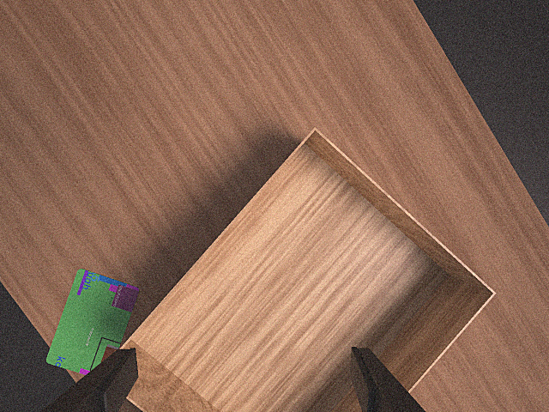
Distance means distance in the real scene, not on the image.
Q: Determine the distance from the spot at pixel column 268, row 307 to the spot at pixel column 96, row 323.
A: roughly 14.7 cm
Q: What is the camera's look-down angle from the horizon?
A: roughly 86°
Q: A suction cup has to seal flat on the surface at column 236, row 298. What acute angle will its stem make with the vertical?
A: roughly 0°
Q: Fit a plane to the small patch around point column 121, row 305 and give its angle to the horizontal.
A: roughly 0°
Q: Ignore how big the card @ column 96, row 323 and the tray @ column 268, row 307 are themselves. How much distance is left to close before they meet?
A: roughly 0.5 cm
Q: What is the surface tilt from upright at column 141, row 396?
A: roughly 0°
